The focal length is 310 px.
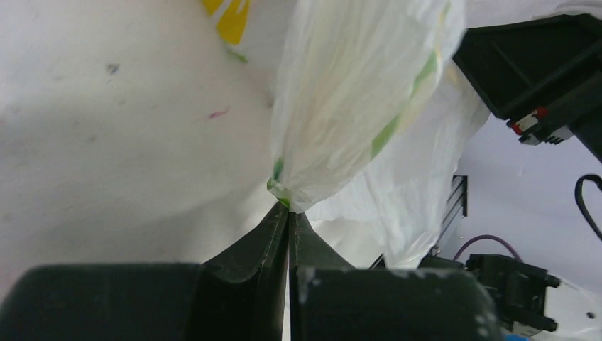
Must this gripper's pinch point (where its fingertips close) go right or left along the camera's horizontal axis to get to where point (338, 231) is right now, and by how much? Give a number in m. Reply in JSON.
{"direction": "right", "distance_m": 0.041}

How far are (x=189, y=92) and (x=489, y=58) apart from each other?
18.7cm

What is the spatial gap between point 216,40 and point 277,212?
106 mm

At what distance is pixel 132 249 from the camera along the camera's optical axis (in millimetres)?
144

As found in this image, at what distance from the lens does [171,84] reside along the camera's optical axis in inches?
5.98

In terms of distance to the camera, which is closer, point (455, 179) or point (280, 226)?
point (280, 226)

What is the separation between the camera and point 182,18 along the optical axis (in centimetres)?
15.3

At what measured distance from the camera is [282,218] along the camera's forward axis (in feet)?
0.41

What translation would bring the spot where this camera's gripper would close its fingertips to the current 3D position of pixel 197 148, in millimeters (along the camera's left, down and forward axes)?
(50, -31, 16)

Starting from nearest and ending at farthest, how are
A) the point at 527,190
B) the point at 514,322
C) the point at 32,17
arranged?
the point at 32,17 → the point at 514,322 → the point at 527,190

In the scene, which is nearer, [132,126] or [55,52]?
[55,52]

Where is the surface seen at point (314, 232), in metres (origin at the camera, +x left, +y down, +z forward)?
(-0.005, 0.020, 0.104)

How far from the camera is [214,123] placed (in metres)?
0.17

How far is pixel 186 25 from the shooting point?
0.508ft

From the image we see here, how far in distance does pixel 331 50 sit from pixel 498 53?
14.4cm

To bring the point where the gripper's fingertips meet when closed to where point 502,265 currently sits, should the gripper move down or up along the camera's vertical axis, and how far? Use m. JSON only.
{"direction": "down", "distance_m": 0.089}

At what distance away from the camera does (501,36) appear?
19.4cm

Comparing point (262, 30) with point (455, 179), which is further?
point (455, 179)

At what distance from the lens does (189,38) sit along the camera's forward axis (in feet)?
0.52

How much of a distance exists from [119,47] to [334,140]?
4.00 inches

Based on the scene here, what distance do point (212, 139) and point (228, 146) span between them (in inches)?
0.47

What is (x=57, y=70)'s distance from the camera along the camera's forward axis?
11.7 cm

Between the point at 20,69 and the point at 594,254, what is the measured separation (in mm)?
787

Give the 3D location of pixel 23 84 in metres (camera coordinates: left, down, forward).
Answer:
(0.100, -0.032, 0.110)

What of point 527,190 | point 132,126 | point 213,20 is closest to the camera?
point 132,126

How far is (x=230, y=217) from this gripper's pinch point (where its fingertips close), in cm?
5.3

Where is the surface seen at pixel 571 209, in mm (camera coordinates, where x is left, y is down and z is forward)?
(-488, 62, 545)
